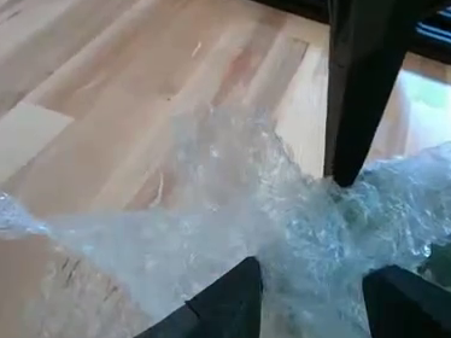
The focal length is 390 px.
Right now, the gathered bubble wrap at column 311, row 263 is 1 centimetre from the gripper tips.
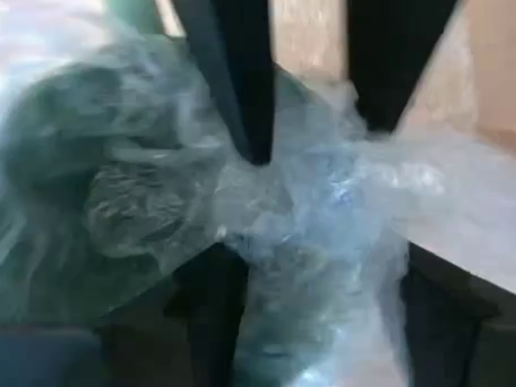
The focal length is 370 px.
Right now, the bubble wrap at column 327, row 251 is 2 centimetres from the gripper tips.
